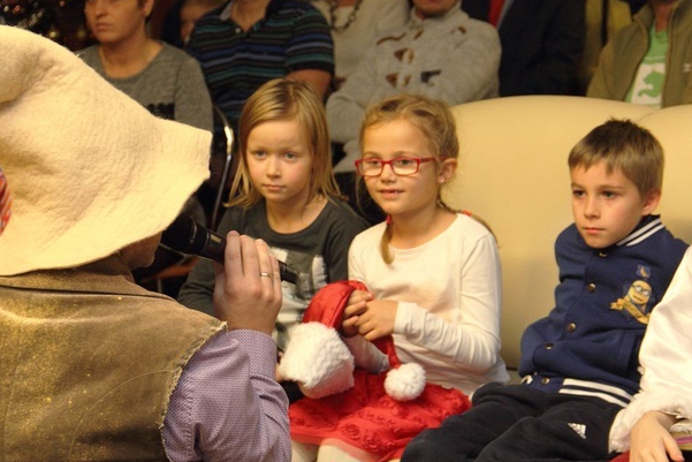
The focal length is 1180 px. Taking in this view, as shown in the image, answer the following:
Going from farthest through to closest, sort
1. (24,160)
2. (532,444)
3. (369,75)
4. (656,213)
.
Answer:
(369,75) → (656,213) → (532,444) → (24,160)

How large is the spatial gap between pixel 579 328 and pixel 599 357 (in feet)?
0.29

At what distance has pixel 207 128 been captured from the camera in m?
3.57

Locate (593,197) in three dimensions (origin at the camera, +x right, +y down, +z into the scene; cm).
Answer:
(53, -7, 251)

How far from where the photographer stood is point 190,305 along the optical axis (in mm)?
3046

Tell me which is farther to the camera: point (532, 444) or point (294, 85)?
point (294, 85)

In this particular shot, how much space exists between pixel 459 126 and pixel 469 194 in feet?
0.71

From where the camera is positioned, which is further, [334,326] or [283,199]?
[283,199]

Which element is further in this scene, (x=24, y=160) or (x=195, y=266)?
(x=195, y=266)

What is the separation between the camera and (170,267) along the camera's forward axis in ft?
11.6

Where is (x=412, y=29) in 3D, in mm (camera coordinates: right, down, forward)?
(225, -679, 3973)

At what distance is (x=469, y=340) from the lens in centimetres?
261

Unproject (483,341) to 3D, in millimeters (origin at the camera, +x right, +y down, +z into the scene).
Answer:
(306, 247, 2626)

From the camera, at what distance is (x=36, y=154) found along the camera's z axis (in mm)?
1396

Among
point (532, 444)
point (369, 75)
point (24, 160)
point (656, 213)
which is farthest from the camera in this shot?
point (369, 75)

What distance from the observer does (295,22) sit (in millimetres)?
3944

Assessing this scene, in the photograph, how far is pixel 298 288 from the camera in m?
2.93

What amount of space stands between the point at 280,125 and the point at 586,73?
158 centimetres

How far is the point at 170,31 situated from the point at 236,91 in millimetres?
936

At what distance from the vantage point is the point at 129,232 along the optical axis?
1.42m

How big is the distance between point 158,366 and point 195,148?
0.30 m

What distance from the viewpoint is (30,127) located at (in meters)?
1.39

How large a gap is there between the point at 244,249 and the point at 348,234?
4.26ft
